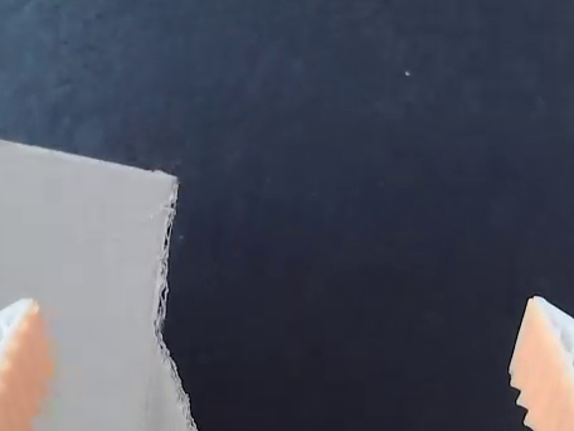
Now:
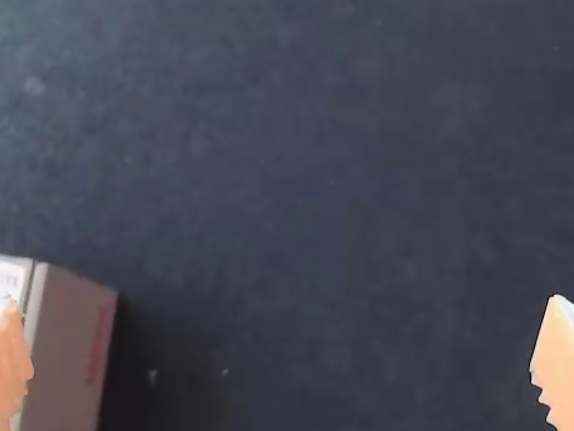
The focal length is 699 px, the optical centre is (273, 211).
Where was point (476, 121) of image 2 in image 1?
out of view
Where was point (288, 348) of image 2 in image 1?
out of view
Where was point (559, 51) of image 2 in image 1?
out of view
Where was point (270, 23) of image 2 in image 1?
[472, 186]
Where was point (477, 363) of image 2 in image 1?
out of view
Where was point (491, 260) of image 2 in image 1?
out of view
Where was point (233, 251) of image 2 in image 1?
out of view
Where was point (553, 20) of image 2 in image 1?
out of view
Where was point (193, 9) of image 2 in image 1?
[363, 133]
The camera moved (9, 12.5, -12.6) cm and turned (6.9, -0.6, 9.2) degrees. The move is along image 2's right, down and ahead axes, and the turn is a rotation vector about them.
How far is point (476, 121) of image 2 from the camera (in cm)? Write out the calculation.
Same point in image 1: out of view, so can't triangulate
Depth ≈ 37.4 cm
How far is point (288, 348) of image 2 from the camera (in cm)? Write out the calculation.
Same point in image 1: out of view, so can't triangulate
Depth ≈ 35.4 cm
